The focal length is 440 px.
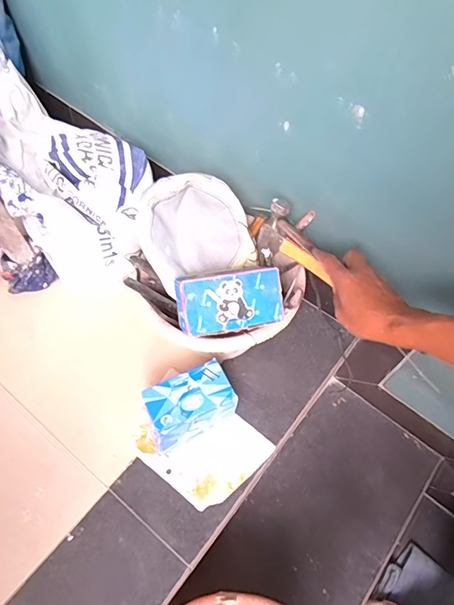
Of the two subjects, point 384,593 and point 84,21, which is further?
point 384,593

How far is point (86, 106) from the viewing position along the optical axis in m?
0.900

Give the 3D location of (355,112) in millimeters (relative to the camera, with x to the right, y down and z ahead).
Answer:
(158, -233, 544)

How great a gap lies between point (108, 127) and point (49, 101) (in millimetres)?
183

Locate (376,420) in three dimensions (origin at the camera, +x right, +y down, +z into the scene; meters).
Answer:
(0.321, 0.253, 0.950)

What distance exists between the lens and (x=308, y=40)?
52.0 centimetres

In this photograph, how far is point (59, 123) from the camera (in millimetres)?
851

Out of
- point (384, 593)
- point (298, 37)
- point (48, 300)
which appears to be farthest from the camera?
point (384, 593)

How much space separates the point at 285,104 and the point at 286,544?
0.748m

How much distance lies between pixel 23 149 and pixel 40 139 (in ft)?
0.120

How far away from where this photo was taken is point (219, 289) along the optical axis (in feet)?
1.962

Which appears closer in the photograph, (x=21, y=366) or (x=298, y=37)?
(x=298, y=37)

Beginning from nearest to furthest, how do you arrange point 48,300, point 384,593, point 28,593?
point 28,593, point 48,300, point 384,593

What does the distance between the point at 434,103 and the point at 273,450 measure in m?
0.529

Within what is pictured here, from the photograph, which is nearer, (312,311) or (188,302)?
(188,302)

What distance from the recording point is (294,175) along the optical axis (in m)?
0.673

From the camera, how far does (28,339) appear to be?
0.801 metres

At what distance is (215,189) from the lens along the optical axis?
668 millimetres

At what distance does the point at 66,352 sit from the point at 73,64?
532 millimetres

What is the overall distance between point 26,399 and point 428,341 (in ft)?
1.996

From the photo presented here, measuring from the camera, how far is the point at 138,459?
0.684 meters

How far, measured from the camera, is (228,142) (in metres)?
0.716

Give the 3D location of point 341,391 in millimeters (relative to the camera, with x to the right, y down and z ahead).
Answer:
(251, 195, 974)
